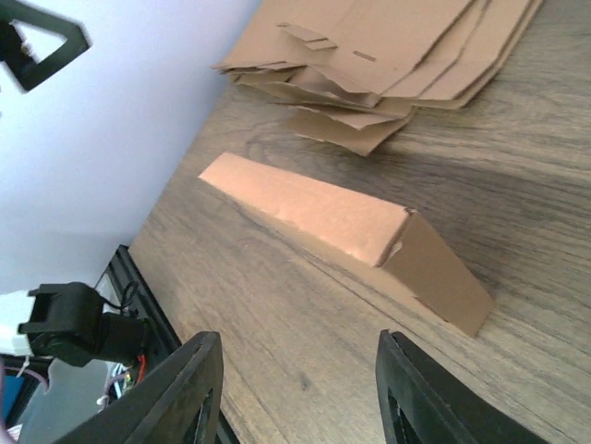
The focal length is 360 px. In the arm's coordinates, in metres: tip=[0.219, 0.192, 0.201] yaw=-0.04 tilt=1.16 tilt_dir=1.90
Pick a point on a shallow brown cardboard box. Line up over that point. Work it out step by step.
Shallow brown cardboard box: pixel (374, 238)
Going straight down, the gripper lands at: (500, 416)
Gap right in the picture: about 0.000 m
Gap up in the picture: about 0.062 m
Picture right, in the arm's axes = (cos(yaw), sin(yaw)) = (cos(-0.04), sin(-0.04)) = (0.999, -0.040)
Picture up, in the arm's axes = (-sin(yaw), cos(yaw)) = (0.040, 0.999)
Move = gap right * picture right + gap up * picture up = 0.000 * (0.999, -0.040) + 0.062 * (0.040, 0.999) = (0.002, 0.062) m
Goal = tip + move = (0.219, 0.192) + (0.002, 0.062) = (0.221, 0.254) m
Length of the move = sqrt(0.002^2 + 0.062^2) = 0.062 m
Lined up already (within 0.02 m)? 0.062 >= 0.02, so no
